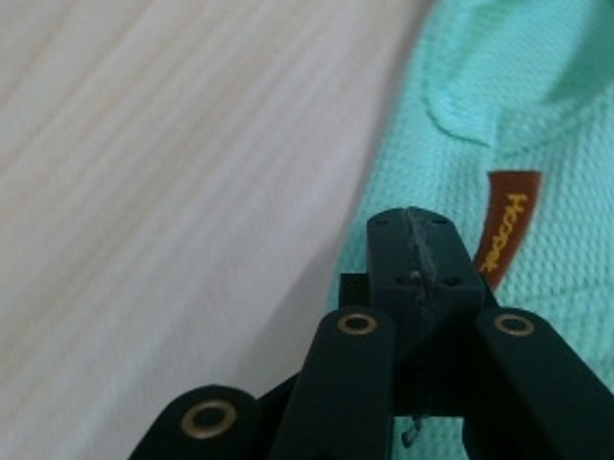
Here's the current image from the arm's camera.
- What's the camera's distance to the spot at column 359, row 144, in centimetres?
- 12.4 centimetres
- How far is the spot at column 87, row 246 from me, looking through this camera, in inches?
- 4.8 inches
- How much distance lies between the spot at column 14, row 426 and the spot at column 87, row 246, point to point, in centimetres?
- 4.1 centimetres
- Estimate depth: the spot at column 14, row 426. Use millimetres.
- 109 millimetres
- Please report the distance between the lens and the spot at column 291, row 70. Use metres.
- 0.133 metres
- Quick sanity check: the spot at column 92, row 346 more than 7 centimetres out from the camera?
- Yes
